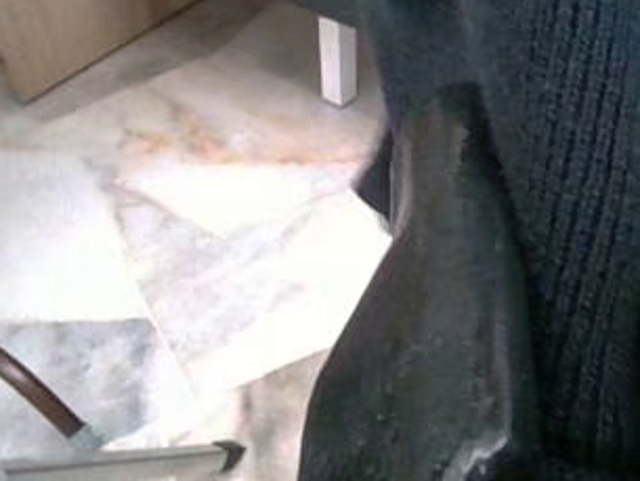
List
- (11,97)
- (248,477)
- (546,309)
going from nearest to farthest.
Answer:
(546,309) < (248,477) < (11,97)

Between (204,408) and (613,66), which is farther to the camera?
(204,408)

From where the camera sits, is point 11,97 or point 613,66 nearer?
point 613,66

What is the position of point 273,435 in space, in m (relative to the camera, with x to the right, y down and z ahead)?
(-0.043, 0.193, 0.852)

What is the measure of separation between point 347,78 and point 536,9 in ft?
3.67

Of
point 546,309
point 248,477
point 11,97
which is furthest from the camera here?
point 11,97

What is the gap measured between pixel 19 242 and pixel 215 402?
333mm

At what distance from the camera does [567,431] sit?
63mm

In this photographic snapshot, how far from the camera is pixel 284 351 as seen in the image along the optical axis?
3.008 ft

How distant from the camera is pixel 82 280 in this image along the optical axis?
1.00m

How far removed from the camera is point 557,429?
63 millimetres

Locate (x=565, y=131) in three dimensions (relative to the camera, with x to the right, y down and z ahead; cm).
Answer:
(2.0, -0.9, 6.5)

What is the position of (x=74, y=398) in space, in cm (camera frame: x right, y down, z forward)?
(-24.5, 15.9, 89.6)

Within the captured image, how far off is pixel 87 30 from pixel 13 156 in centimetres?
24.1

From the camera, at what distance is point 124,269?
1.01 meters

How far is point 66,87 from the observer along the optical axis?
48.70 inches

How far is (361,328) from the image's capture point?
6.6 cm

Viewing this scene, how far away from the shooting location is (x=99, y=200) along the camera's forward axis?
1.08 metres

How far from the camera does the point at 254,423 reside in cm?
86.3

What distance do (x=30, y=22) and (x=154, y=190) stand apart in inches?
12.62

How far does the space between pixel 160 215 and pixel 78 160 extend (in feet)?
0.51
